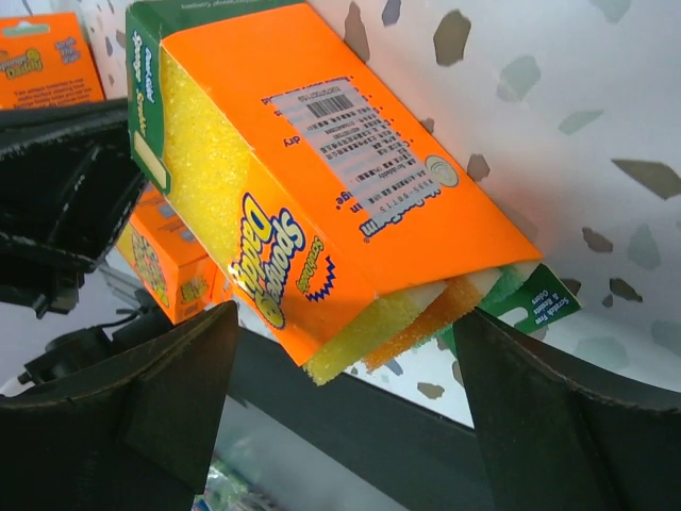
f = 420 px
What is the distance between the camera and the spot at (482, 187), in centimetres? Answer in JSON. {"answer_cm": 14.6}
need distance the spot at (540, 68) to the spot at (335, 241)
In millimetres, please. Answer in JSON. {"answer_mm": 75}
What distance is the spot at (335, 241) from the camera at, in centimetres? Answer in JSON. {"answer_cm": 10.9}
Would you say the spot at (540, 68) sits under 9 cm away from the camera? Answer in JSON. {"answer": false}
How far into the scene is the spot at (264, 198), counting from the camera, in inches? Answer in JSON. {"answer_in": 4.7}
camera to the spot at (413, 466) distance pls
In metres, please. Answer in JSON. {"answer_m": 0.270}
